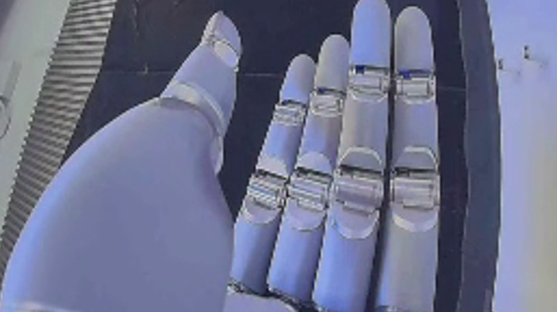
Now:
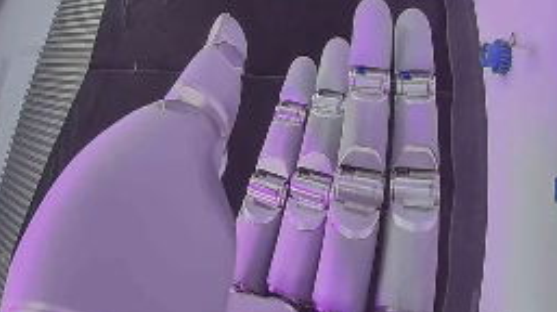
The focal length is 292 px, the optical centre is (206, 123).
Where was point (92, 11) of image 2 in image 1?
[101, 13]
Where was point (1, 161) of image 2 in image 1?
[13, 163]
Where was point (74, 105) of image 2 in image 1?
[87, 106]
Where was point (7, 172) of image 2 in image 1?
[20, 174]
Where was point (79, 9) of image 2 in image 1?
[88, 11]
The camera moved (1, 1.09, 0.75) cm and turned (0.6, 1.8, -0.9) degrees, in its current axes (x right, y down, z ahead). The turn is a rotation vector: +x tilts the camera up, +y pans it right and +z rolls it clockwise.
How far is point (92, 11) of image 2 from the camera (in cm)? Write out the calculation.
In image 1: (101, 13)
Lens distortion: too large to triangulate
Depth by eye ≈ 132.7 cm
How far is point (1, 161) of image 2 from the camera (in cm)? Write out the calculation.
In image 1: (13, 163)
Lens distortion: too large to triangulate
Depth by eye ≈ 135.6 cm
